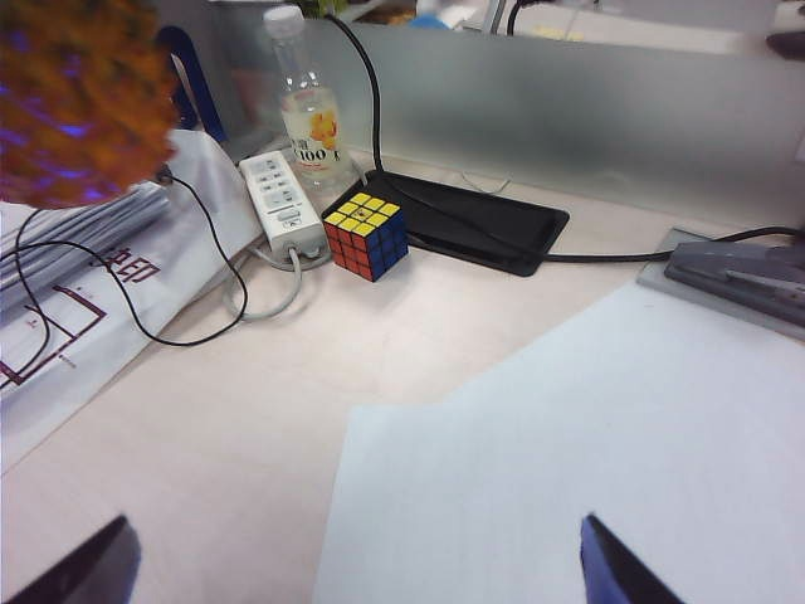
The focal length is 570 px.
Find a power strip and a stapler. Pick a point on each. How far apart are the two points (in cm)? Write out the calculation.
Power strip: at (286, 213), depth ≈ 60.9 cm
Stapler: at (761, 277), depth ≈ 47.6 cm
Offset in the image plane ≈ 42.9 cm
Depth offset = 60.9 - 47.6 = 13.3 cm
Straight-line distance = sqrt(offset in the image plane^2 + depth offset^2) = sqrt(42.9^2 + 13.3^2) = 44.9 cm
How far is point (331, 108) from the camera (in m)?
0.644
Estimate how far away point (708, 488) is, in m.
0.387
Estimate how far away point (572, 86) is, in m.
0.567
